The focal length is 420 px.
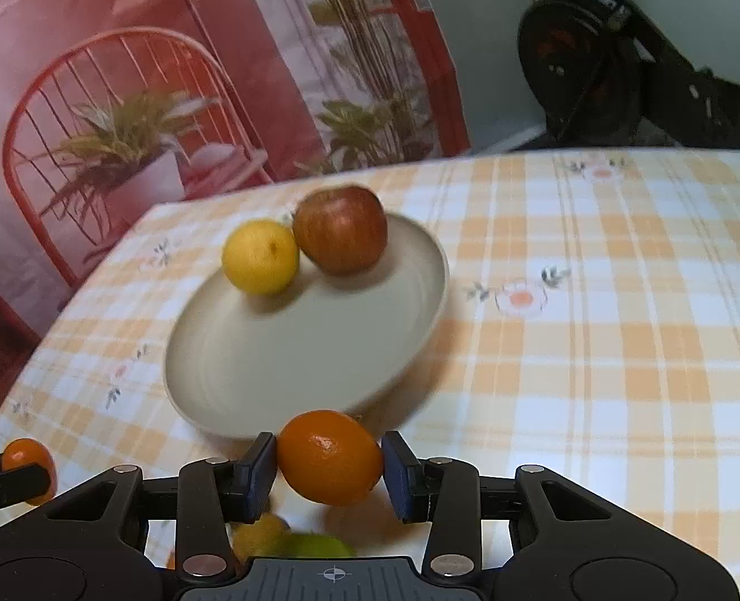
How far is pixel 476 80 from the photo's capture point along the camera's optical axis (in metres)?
1.23

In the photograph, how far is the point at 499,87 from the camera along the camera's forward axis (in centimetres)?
128.5

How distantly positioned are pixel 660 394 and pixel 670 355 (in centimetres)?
2.6

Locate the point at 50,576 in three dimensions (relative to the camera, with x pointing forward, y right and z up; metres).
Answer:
(0.038, -0.046, -0.039)

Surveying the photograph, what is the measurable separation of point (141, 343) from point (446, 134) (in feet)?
2.78

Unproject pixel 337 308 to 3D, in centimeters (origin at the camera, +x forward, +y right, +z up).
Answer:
(27.9, -2.2, -0.6)

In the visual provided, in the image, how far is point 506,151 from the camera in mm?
1324

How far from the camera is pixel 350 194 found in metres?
0.27

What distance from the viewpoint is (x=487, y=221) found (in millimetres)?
304

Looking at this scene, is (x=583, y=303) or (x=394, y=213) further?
(x=394, y=213)

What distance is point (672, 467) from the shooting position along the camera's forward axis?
14.1 cm

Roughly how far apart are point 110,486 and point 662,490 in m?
0.20

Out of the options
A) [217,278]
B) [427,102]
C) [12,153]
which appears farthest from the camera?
[427,102]

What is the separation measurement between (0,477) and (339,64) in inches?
32.38

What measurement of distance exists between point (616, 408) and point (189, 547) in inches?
7.48

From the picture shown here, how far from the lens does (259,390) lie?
0.25 meters

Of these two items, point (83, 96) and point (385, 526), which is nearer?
point (385, 526)

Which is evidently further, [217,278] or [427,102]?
[427,102]

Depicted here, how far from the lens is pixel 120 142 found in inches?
22.03

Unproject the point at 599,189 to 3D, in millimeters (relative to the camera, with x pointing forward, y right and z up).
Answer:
(294, 185, 92)

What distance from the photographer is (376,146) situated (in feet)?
2.81

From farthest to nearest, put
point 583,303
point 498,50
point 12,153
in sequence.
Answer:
point 498,50 → point 12,153 → point 583,303

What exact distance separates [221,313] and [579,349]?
0.821ft
